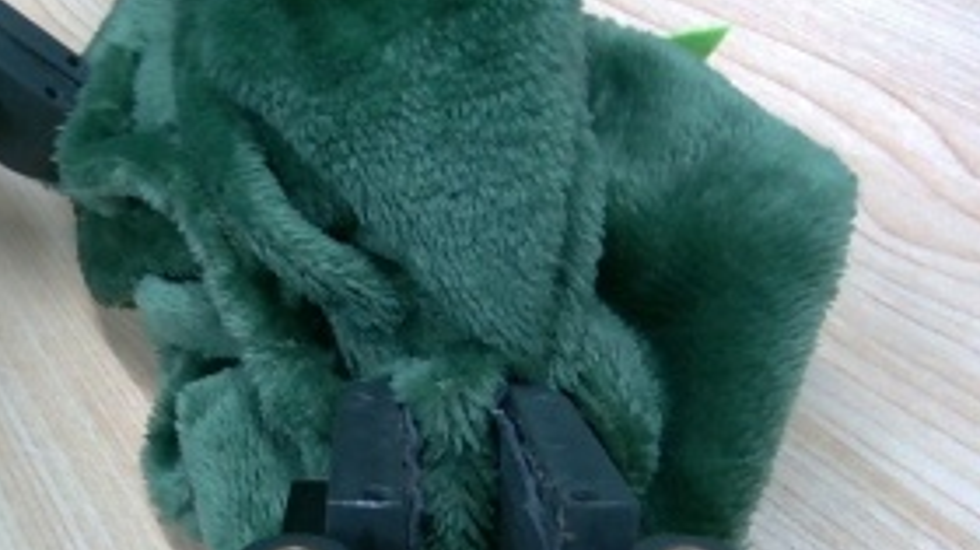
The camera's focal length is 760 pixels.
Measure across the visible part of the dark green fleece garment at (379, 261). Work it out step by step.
Actual span ≈ 13.0 cm
Edges: (70, 121), (775, 440)
Apparent span = √((775 - 70)² + (440 - 121)²) = 774 px
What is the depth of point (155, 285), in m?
0.133
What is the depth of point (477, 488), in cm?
9.1
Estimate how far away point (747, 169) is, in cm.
11.9
